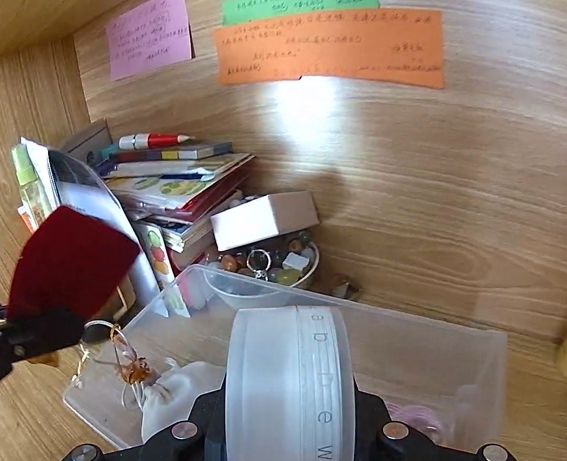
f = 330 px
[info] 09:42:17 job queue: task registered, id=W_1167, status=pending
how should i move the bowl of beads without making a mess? keep it level and lift it slowly with support underneath so nothing rolls out.
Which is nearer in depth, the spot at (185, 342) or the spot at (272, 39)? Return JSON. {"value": "spot at (272, 39)"}
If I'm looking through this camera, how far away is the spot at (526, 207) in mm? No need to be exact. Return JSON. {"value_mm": 213}
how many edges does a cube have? a cube has 12 edges.
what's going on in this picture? a robot-style gripper has a whitish cylinder in front of it, over a clear plastic bin on a wooden desk with stacked books and handwritten notes on the wall behind.
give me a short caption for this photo gripper working at a cluttered wooden desk
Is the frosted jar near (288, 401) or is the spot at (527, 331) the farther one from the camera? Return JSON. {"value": "spot at (527, 331)"}
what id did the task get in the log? the task's id is W_1167.
